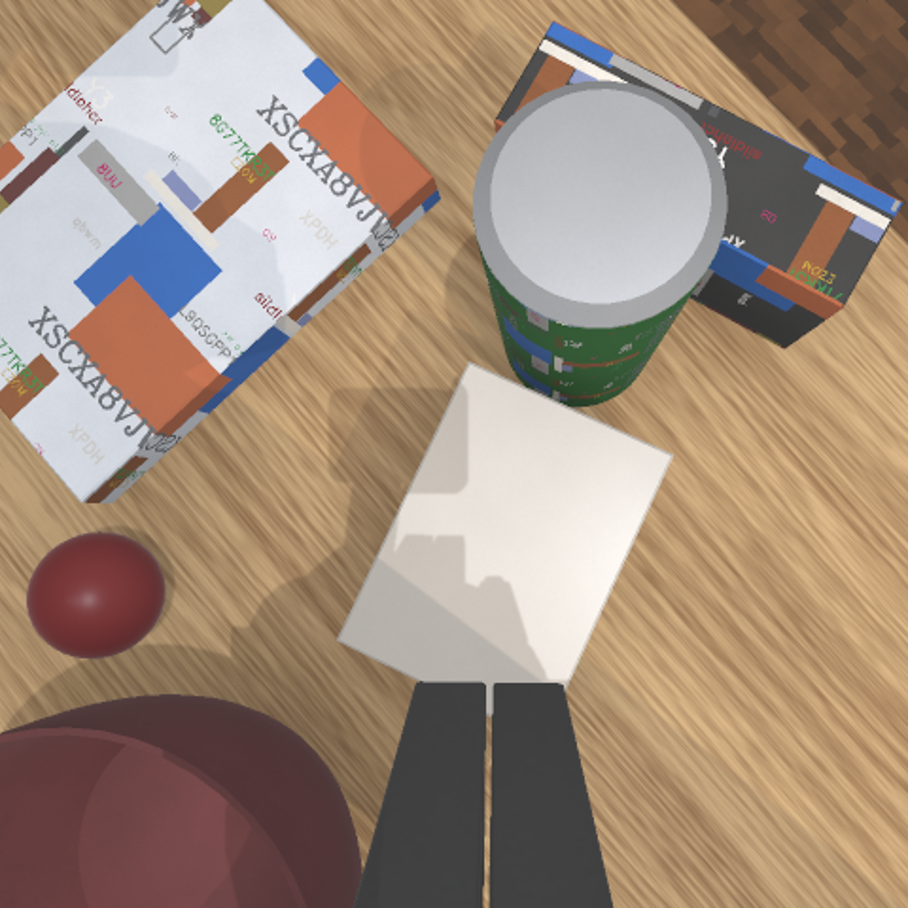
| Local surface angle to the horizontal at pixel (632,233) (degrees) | 0° |
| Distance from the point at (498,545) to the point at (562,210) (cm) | 10.1 centimetres |
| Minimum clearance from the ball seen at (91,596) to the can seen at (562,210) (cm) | 14.1 centimetres |
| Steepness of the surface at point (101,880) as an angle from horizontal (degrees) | 0° |
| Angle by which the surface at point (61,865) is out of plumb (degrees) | 22° |
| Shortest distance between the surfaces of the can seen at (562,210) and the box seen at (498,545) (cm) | 0.6 centimetres |
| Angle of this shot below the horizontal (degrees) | 82° |
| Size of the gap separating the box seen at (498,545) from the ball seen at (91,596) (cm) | 7.2 centimetres |
